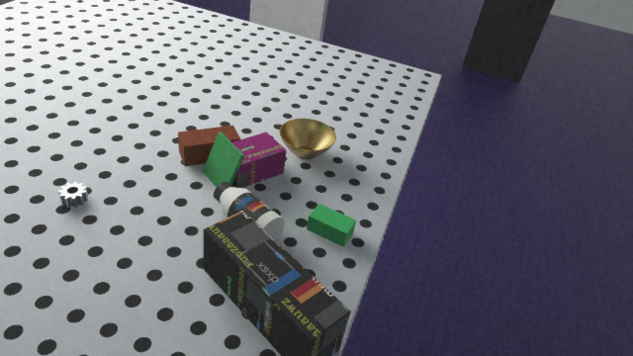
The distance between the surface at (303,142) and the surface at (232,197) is 22.3 cm.
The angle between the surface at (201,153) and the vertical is 0°.
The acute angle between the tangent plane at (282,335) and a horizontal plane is 90°.
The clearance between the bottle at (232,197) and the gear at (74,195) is 17.0 cm.
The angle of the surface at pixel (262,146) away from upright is 90°.
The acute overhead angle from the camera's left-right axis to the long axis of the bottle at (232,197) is 44°.
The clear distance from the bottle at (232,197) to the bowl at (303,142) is 12.2 cm.
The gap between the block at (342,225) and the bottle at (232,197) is 3.7 cm.
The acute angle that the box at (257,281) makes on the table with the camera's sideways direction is 47°.
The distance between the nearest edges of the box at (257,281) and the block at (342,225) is 9.7 cm.
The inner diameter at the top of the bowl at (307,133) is 9.1 cm.
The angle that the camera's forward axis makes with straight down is 52°.
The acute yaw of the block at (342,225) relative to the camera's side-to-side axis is 28°.
